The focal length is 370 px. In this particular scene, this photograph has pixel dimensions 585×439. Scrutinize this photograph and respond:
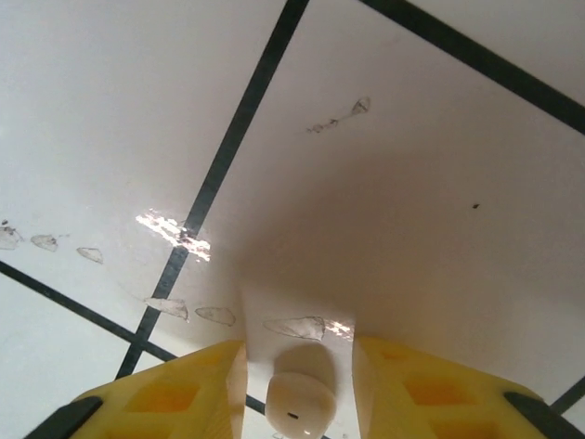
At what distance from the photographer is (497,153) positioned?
0.238 ft

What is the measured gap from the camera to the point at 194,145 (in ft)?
0.265

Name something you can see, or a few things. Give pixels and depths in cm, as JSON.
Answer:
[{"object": "pale beige earbud", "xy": [300, 405], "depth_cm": 8.8}]

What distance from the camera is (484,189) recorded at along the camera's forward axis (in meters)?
0.075

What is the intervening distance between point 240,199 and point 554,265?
70mm

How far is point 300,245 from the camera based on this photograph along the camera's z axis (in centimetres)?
8.5

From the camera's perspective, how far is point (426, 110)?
7.2 cm

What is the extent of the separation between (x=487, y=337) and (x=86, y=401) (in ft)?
0.279

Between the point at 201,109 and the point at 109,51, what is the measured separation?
0.074 feet

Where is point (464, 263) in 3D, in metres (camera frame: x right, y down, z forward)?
(0.038, 0.010, 0.081)

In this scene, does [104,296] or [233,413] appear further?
[104,296]

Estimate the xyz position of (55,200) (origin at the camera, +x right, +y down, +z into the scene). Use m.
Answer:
(-0.059, -0.005, 0.090)

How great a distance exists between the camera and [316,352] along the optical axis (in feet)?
0.308

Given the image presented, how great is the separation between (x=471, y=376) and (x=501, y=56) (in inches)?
2.34

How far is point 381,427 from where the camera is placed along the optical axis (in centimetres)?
6.5

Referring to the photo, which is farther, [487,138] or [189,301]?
[189,301]

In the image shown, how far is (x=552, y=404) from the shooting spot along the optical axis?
0.089 m
